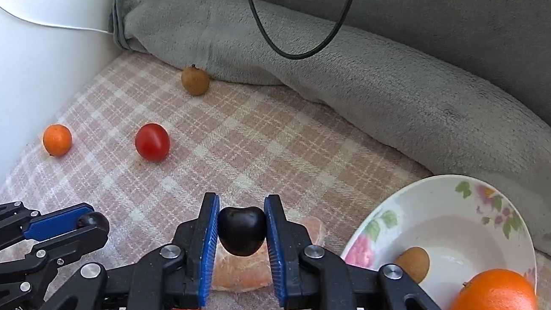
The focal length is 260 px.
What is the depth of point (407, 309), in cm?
5.1
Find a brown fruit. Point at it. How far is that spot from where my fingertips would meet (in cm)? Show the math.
Where the fingertips would meet: pixel (240, 207), depth ~ 12.9 cm
Brown fruit: pixel (195, 81), depth ~ 24.9 cm
Forward = object depth - fingertip depth = 24.9 - 12.9 = 12.0 cm
Right of the fingertips ~ -4.3 cm
Down from the fingertips ~ -8.9 cm
Total distance = sqrt(forward**2 + right**2 + down**2) = sqrt(12.0**2 + (-4.3)**2 + (-8.9)**2) = 15.5 cm
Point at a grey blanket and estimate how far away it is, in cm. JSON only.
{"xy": [445, 117], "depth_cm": 13.4}
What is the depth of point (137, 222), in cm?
19.4
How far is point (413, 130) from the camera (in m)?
0.15
